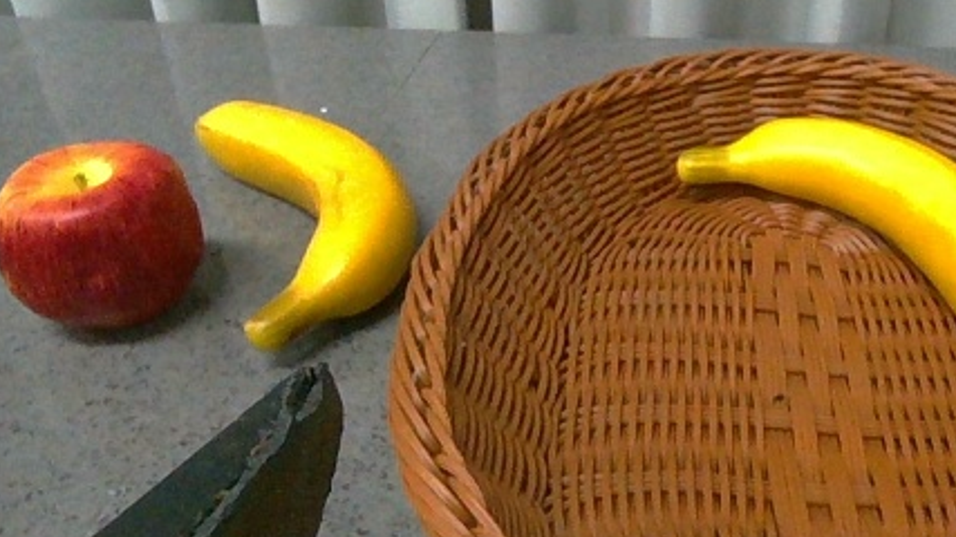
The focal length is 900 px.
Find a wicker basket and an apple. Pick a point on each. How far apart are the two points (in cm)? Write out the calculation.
Wicker basket: at (713, 453), depth ≈ 28.4 cm
Apple: at (95, 218), depth ≈ 31.8 cm
Offset in the image plane ≈ 22.9 cm
Depth offset = 31.8 - 28.4 = 3.4 cm
Distance = √(offset in the image plane² + depth offset²) = √(22.9² + 3.4²) = 23.2 cm
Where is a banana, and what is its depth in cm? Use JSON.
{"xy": [294, 155], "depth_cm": 39.8}
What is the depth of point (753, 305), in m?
0.35
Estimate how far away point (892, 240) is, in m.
0.37
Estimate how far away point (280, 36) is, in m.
0.62
